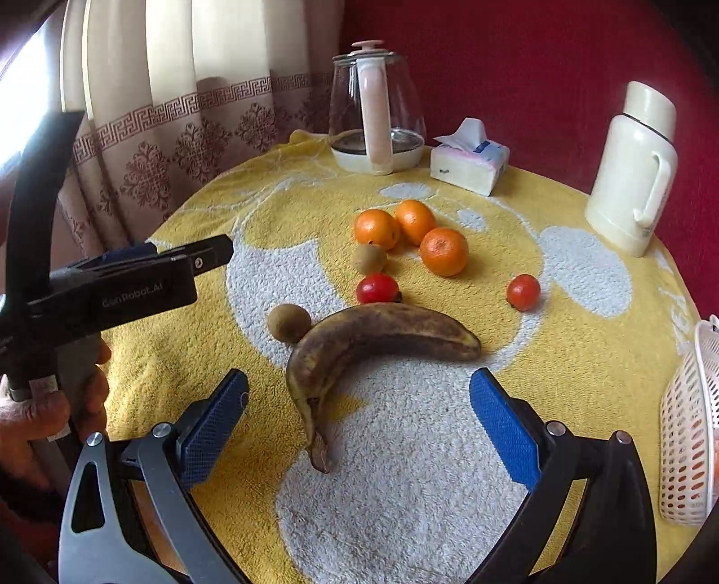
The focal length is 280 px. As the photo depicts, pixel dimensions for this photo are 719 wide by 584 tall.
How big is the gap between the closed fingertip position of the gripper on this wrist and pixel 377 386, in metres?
0.04

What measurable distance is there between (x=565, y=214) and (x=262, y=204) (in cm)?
41.5

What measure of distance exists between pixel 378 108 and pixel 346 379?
11.27 inches

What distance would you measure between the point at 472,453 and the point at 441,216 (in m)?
0.23

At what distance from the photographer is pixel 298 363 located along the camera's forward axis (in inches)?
5.95

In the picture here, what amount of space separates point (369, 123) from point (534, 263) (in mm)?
240

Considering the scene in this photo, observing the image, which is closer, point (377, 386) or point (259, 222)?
point (377, 386)

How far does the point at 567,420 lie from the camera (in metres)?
0.13

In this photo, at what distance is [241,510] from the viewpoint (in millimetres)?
104

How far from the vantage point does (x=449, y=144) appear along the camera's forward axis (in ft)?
1.06

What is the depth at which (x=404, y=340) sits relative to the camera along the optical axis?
16.1cm

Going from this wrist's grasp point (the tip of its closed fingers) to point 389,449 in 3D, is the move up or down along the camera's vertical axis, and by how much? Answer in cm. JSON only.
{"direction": "down", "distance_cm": 4.8}

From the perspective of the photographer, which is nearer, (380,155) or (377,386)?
(377,386)

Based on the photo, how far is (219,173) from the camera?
661 millimetres

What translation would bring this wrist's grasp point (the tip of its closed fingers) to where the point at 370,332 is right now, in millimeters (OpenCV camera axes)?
(7, -15, 31)

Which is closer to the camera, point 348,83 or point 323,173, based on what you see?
point 348,83

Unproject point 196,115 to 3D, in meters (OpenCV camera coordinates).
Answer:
(-0.347, -0.391, 0.432)

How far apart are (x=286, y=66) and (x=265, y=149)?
297 mm

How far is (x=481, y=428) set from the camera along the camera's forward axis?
0.14 metres

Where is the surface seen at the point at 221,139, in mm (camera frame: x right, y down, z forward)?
(-373, -429, 610)

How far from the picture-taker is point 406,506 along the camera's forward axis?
0.359ft

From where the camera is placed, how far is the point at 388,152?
0.31 metres

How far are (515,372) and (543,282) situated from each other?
10.5cm

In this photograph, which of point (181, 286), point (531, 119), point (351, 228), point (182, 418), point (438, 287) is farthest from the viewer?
point (531, 119)

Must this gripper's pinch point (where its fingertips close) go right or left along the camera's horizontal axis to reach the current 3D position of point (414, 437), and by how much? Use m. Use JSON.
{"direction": "right", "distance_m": 0.032}

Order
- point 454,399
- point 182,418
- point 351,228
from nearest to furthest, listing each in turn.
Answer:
1. point 182,418
2. point 454,399
3. point 351,228

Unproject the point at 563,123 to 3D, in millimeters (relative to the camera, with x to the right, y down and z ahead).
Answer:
(615, -508, 526)
